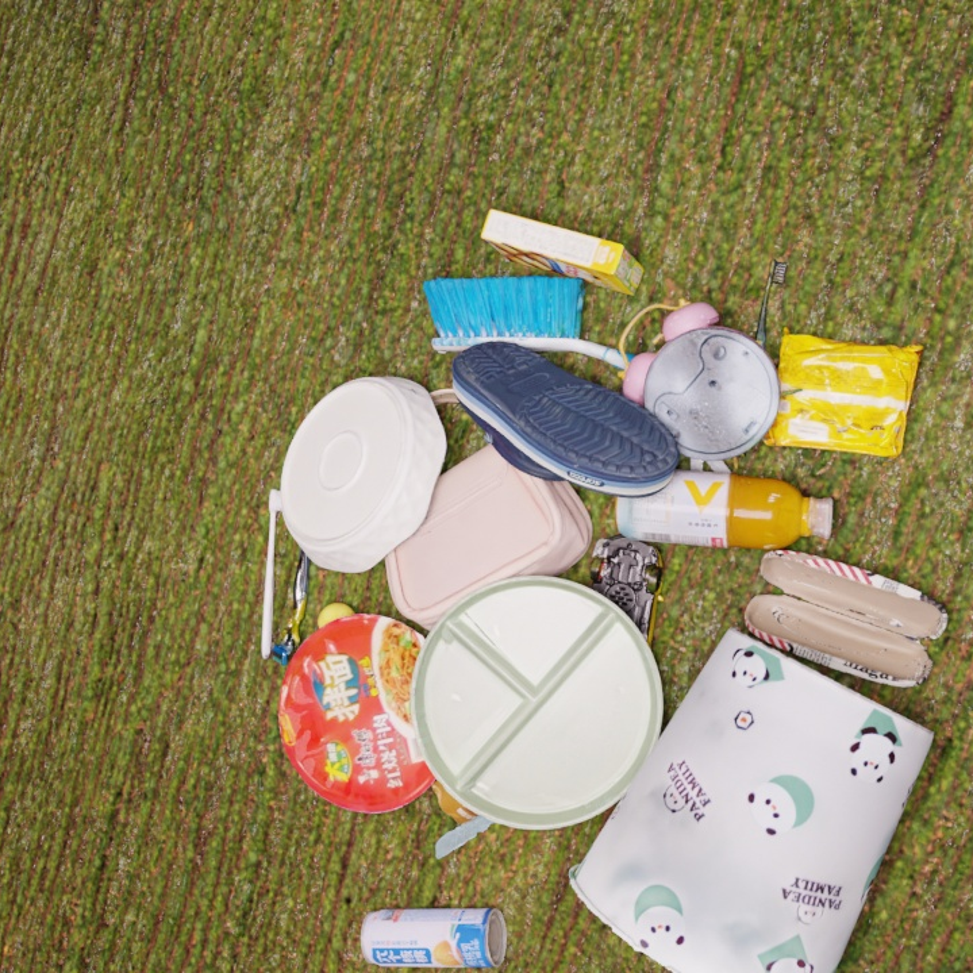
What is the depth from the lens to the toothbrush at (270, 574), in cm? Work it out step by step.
Opposite edges: (276, 489), (266, 658)
True span across the line of sight ≈ 18.0 cm
Span in pixels = √((276 − 266)² + (658 − 489)²) = 169 px
Focal length ≈ 1240 px
Depth = focal length × true span / span in pixels = 1240 × 18.0 / 169 = 132.1 cm
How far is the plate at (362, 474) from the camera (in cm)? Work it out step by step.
Opposite edges: (362, 377), (362, 572)
True span across the line of sight ≈ 19.3 cm
Span in pixels = 572 − 377 = 195 px
Depth = focal length × true span / span in pixels = 1240 × 19.3 / 195 = 122.7 cm
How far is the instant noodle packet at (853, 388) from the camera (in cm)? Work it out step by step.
Opposite edges: (777, 369), (915, 383)
True span across the line of sight ≈ 12.4 cm
Span in pixels = √((915 − 777)² + (383 − 369)²) = 139 px
Depth = focal length × true span / span in pixels = 1240 × 12.4 / 139 = 110.6 cm
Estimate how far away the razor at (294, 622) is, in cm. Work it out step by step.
Opposite edges: (309, 560), (279, 663)
True span across the line of sight ≈ 11.4 cm
Span in pixels = √((309 − 279)² + (663 − 560)²) = 107 px
Depth = focal length × true span / span in pixels = 1240 × 11.4 / 107 = 132.1 cm
